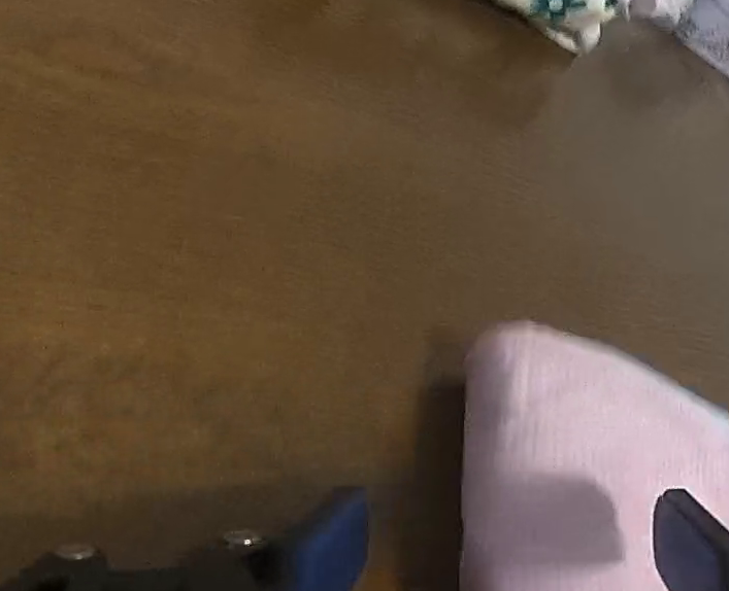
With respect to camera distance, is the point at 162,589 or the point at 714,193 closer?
the point at 162,589

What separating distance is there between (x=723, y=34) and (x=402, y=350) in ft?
1.901

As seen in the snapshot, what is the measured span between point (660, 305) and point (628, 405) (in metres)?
0.150

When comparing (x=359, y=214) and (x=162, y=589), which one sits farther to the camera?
(x=359, y=214)

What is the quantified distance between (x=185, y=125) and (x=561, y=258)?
0.513 feet

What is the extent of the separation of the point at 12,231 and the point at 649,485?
0.167 m

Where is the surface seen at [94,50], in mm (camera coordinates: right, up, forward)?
(-84, 73, 217)

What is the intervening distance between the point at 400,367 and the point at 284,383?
40mm

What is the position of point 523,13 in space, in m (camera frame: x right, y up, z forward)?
(0.083, 0.157, 0.401)

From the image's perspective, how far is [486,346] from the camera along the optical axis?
196 mm

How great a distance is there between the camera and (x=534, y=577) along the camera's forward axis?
0.153 m

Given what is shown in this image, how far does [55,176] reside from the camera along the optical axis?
0.186 m

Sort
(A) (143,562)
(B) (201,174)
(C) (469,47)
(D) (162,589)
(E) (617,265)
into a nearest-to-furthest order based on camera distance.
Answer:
(D) (162,589), (A) (143,562), (B) (201,174), (E) (617,265), (C) (469,47)

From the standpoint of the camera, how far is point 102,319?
0.566ft

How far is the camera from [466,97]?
1.075 feet

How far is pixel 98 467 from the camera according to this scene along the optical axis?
0.500 ft

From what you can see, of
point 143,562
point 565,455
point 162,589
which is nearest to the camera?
point 162,589

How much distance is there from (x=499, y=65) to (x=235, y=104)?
0.174 metres

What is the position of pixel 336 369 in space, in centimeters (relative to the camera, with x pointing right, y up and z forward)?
(-0.8, -1.9, 20.3)

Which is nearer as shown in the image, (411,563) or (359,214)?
(411,563)

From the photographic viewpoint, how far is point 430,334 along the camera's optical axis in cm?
23.1

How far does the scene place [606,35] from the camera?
19.60 inches

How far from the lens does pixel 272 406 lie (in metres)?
0.186
